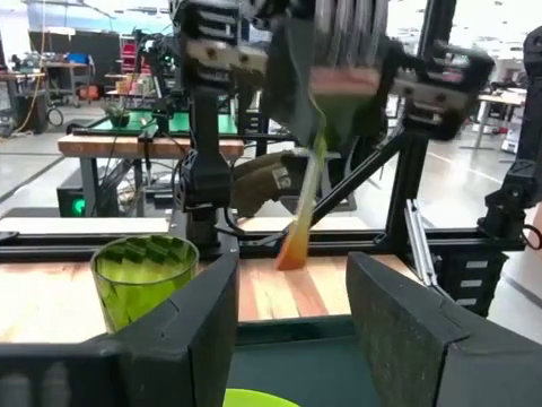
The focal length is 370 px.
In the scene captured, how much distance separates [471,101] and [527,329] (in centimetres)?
207.8

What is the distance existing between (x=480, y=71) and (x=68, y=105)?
18.087ft

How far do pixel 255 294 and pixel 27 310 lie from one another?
1.012 feet

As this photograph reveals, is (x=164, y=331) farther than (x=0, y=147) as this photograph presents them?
No

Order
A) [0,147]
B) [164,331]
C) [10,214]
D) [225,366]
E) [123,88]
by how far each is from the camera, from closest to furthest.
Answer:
[164,331]
[225,366]
[123,88]
[10,214]
[0,147]

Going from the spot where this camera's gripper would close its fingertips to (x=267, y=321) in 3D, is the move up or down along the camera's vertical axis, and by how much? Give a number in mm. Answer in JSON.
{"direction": "down", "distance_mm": 127}

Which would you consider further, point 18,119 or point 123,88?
point 18,119

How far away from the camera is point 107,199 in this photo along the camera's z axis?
72.76 inches

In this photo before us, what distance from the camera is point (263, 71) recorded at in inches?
8.34

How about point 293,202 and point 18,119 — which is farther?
point 18,119

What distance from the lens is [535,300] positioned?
205.8cm

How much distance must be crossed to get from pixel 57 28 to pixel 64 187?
3.703 m

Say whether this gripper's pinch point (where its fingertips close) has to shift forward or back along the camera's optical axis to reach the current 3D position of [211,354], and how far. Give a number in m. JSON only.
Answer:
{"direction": "back", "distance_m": 0.041}

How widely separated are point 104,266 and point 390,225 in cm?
51.4

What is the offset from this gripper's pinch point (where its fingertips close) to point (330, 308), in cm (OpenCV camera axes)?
(7.6, 12.9, 41.4)

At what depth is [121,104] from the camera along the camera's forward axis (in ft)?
6.322

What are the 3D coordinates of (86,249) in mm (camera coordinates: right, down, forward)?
(-310, 77, 605)

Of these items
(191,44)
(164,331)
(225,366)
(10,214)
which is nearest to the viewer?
(164,331)

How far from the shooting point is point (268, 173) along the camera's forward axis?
1.998m

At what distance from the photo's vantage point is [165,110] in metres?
1.698

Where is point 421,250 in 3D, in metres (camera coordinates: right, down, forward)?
(0.258, 0.080, 0.628)

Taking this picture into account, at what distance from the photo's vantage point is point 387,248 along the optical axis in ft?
2.251

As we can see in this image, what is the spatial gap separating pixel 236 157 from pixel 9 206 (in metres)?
2.177

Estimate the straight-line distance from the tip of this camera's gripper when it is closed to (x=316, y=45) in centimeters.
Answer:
12.6

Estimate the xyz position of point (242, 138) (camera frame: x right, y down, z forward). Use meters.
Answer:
(-0.137, -0.307, 1.735)

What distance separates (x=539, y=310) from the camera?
1.976m

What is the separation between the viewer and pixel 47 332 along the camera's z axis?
17.17 inches
